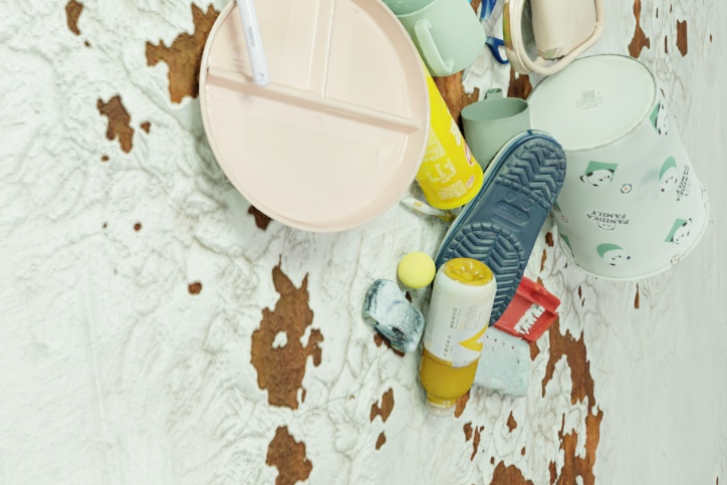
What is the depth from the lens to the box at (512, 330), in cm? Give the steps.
Opposite edges: (538, 283), (495, 392)
Physical size across the line of sight ≈ 15.4 cm
Size in pixels = √((538 - 495)² + (392 - 283)²) = 117 px
Focal length ≈ 920 px
Depth = focal length · physical size / size in pixels = 920 · 15.4 / 117 = 121.1 cm
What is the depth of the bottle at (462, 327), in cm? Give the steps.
Opposite edges: (470, 258), (439, 414)
Physical size across the line of sight ≈ 17.7 cm
Size in pixels = √((470 - 439)² + (414 - 258)²) = 159 px
Depth = focal length · physical size / size in pixels = 920 · 17.7 / 159 = 102.4 cm
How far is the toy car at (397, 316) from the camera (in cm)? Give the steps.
Opposite edges: (367, 289), (420, 341)
Physical size across the line of sight ≈ 7.8 cm
Size in pixels = √((420 - 367)² + (341 - 289)²) = 74 px
Depth = focal length · physical size / size in pixels = 920 · 7.8 / 74 = 97.0 cm
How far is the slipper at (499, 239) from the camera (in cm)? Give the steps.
Opposite edges: (565, 168), (489, 322)
Physical size across the line of sight ≈ 20.1 cm
Size in pixels = √((565 - 489)² + (322 - 168)²) = 172 px
Depth = focal length · physical size / size in pixels = 920 · 20.1 / 172 = 107.5 cm
